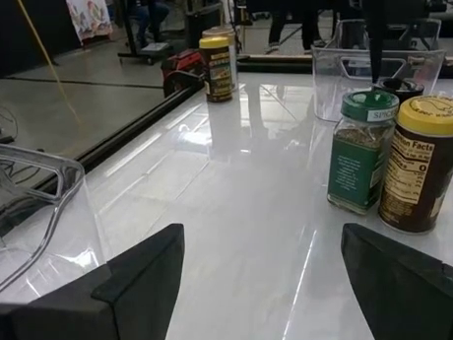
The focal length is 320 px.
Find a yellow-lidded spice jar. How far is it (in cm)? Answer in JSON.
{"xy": [434, 119], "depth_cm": 22.3}
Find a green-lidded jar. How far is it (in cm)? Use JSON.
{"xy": [364, 128], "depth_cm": 25.8}
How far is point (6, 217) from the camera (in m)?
0.33
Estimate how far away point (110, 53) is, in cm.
476.6
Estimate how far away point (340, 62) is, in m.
0.43
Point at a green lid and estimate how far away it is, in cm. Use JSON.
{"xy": [368, 106], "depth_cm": 25.0}
